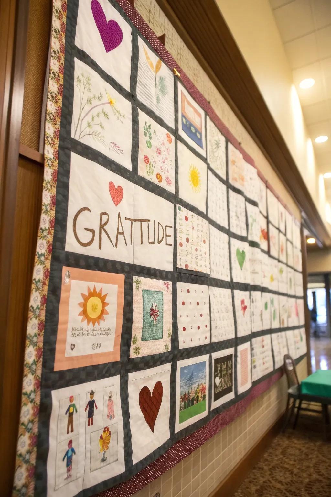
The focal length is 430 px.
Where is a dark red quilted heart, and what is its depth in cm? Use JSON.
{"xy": [151, 403], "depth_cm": 116.5}
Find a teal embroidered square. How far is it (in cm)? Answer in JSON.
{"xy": [152, 315], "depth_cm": 120.9}
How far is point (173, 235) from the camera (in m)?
1.332
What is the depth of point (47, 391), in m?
0.876
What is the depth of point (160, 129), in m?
1.318
